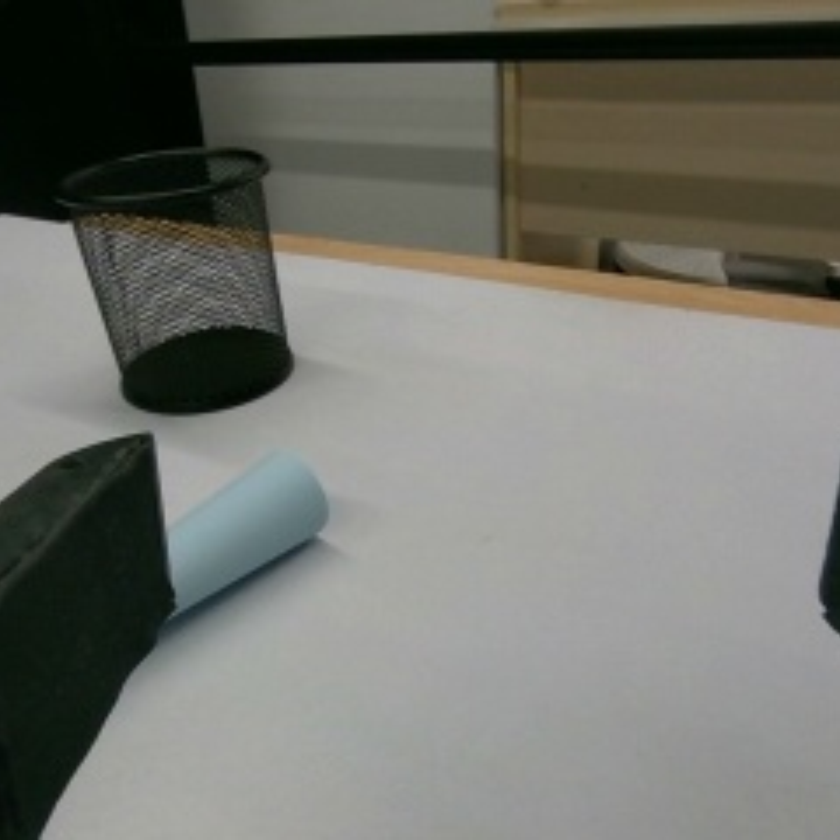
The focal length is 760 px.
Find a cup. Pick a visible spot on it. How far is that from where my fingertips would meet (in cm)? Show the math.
Where the fingertips would meet: at (485, 463), depth ≈ 11.2 cm
Cup: at (166, 208), depth ≈ 29.3 cm
Ahead = object depth - fingertip depth = 29.3 - 11.2 = 18.1 cm
Right of the fingertips ≈ -10.9 cm
Down from the fingertips ≈ -8.8 cm
Distance = √(ahead² + right² + down²) = √(18.1² + (-10.9)² + (-8.8)²) = 22.9 cm
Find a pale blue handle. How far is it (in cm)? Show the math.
Pixel: (264, 516)
Opposite edges: (217, 494), (259, 566)
Span in the image = √((259 - 217)² + (566 - 494)²) = 83 px
True span ≈ 2.6 cm
Distance = focal length × true span / span in the image = 760 × 2.6 / 83 = 23.8 cm
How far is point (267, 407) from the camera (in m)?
0.341
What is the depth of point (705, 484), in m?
0.270
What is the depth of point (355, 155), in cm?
165.5
